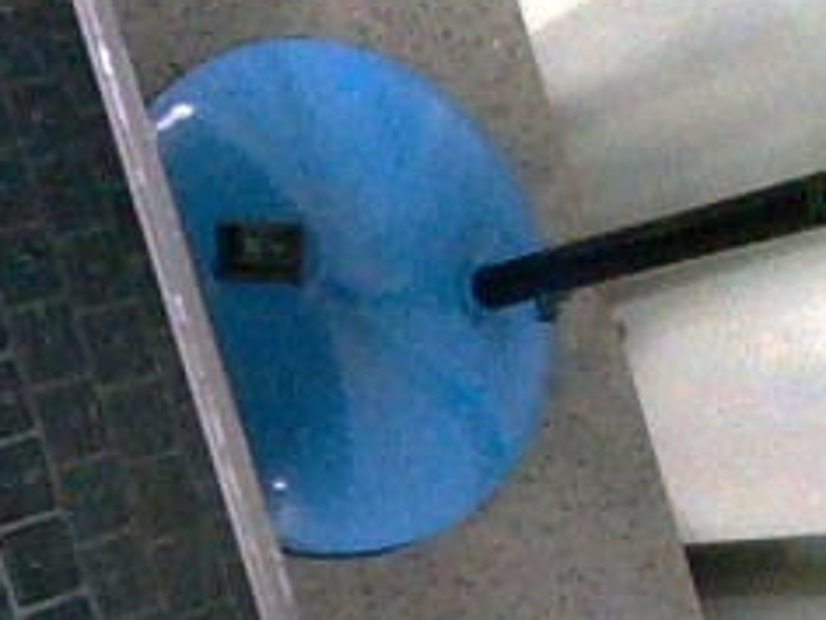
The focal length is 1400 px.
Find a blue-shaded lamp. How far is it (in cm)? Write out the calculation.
Pixel: (344, 201)
Edge pixels: (300, 40), (449, 522)
Size in the image = sqrt((449 - 300)**2 + (522 - 40)**2) = 505 px
Real size ~ 13.7 cm
Depth = focal length * real size / size in the image = 1400 * 13.7 / 505 = 38.0 cm
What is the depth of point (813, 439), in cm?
37.7
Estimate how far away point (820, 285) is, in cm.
37.5
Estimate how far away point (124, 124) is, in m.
0.120
